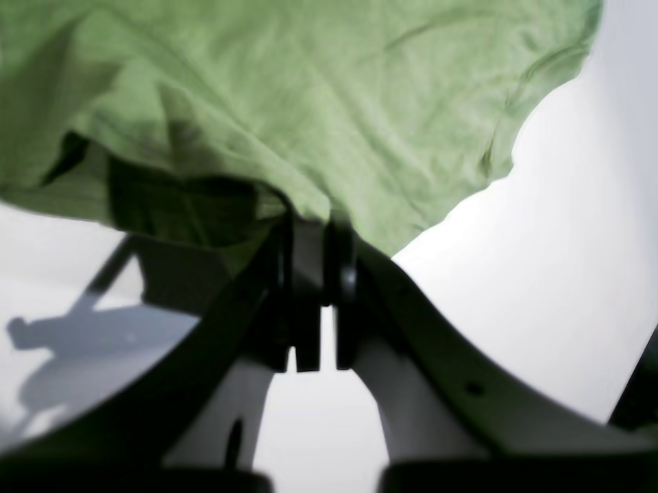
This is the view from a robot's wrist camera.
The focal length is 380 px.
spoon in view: N.
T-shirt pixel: [306, 103]
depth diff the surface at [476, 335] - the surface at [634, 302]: -17.4 centimetres.
